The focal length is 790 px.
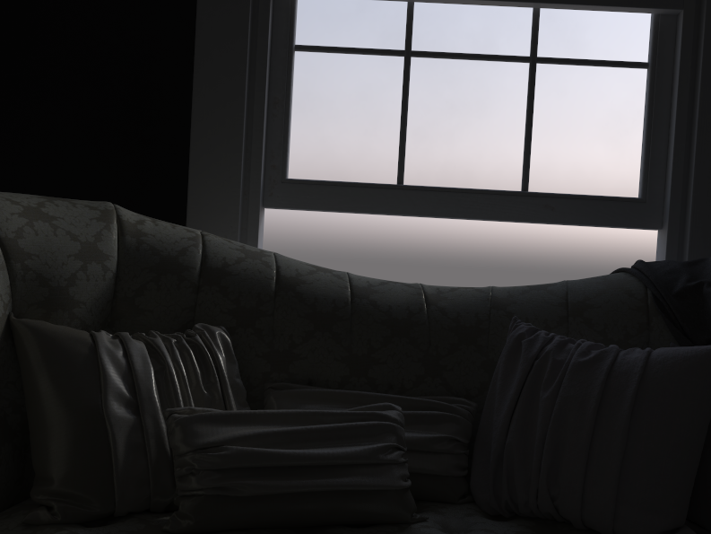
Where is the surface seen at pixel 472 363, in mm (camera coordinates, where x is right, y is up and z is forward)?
(306, -252, 2071)

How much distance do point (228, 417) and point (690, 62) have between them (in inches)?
76.5

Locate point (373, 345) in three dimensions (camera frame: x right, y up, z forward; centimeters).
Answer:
(5, -21, 209)

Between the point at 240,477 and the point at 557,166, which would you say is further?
the point at 557,166

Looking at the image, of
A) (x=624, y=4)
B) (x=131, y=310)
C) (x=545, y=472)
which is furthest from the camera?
(x=624, y=4)

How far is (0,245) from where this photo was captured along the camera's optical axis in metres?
1.82

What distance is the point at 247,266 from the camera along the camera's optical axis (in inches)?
85.4

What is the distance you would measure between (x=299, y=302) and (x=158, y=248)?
40cm

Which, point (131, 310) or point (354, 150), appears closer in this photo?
point (131, 310)

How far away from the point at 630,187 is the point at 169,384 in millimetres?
1730

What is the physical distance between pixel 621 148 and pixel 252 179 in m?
1.26

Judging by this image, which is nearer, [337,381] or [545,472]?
[545,472]

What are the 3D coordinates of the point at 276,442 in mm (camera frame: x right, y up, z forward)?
(-164, -365, 1641)

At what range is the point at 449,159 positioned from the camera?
2.74 meters

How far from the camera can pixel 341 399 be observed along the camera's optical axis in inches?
77.4

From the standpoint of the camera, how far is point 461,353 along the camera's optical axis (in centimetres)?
208

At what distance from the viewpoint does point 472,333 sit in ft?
6.93

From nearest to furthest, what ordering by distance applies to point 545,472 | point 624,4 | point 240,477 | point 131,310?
point 240,477 < point 545,472 < point 131,310 < point 624,4

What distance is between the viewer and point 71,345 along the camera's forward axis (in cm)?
177

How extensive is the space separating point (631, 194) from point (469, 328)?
38.1 inches

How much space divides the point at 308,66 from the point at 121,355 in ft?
4.49

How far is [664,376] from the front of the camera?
5.62 ft

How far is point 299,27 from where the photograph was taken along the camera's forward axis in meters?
2.77
